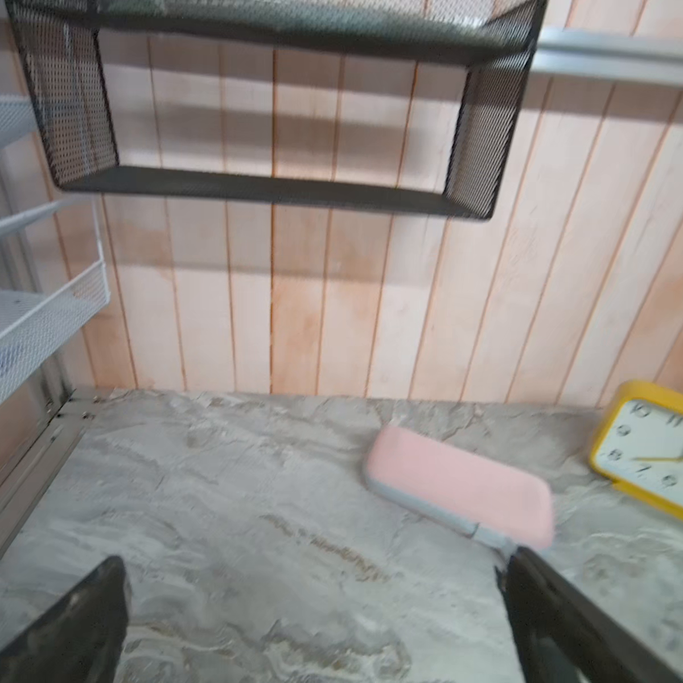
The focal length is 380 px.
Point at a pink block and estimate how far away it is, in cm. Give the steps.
Location: (481, 496)
Opposite edges: (450, 526), (475, 454)
Apparent size = sqrt((475 - 450)**2 + (526 - 454)**2) = 76 px
Real size ~ 6.9 cm
Distance from the camera = focal length * real size / apparent size = 380 * 6.9 / 76 = 34.5 cm
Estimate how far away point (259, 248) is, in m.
0.436
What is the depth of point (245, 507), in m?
0.367
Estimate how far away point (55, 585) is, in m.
0.298
